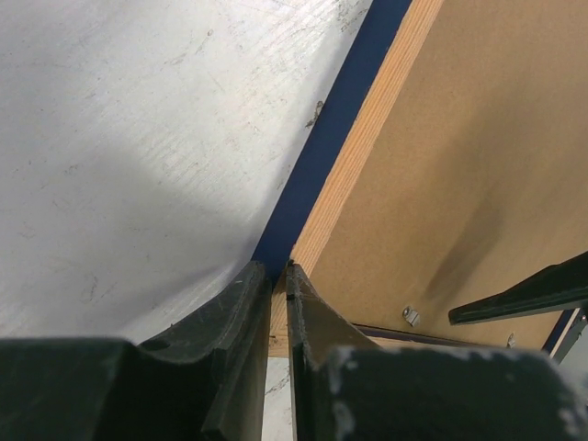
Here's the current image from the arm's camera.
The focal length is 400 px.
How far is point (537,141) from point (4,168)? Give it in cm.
28.3cm.
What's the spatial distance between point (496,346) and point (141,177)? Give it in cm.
34.0cm.
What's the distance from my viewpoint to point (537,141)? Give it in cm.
25.8cm.
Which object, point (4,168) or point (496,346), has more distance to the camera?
Point (496,346).
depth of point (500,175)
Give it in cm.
24.4cm.
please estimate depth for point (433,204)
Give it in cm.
21.2cm.
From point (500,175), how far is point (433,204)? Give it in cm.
6.4cm.
